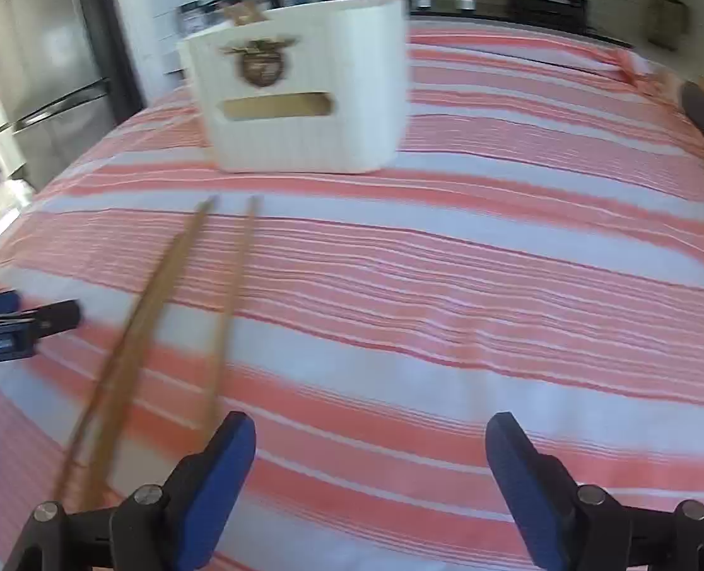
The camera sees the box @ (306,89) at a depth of 24.1 cm.
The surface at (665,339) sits 15.2 cm from the camera.
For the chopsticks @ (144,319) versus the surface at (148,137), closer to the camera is the chopsticks @ (144,319).
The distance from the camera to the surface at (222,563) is 11.1 cm.
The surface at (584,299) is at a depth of 17.9 cm.
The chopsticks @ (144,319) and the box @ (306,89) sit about 18.1 cm from each other.
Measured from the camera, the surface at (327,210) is 25.3 cm away.
